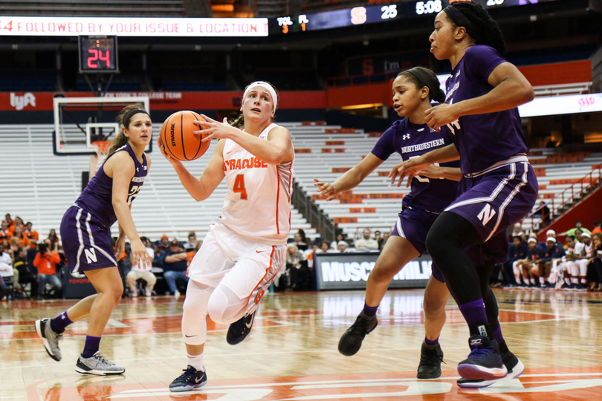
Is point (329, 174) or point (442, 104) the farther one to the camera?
point (329, 174)

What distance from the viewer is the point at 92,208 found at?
5.05 metres

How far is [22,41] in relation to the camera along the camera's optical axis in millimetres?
25438

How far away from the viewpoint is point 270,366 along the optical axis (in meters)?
4.91

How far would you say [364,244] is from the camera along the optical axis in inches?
640

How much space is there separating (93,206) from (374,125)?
2407cm

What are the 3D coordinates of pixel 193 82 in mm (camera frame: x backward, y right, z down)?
(-29344, -4799, -5264)

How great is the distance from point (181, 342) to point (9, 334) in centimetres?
254

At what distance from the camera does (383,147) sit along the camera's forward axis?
14.9 ft

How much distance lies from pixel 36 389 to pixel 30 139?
22.7 meters

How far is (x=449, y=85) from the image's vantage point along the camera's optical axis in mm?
3842

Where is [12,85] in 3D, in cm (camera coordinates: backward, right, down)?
(-2738, -1204, -479)

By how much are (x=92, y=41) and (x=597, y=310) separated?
13337mm

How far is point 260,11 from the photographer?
94.7 feet

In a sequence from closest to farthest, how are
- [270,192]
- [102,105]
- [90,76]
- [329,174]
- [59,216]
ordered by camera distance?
1. [270,192]
2. [102,105]
3. [59,216]
4. [329,174]
5. [90,76]

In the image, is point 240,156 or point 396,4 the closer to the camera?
point 240,156

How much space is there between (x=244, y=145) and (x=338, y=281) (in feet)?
38.8

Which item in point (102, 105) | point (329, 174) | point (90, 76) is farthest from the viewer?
point (90, 76)

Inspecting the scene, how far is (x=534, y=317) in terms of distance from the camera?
8477 millimetres

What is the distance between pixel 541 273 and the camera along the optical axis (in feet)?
50.0

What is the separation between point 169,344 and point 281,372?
223 centimetres

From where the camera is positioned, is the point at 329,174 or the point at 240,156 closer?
the point at 240,156

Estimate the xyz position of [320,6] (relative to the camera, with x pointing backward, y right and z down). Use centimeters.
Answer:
(-2828, 85, -837)
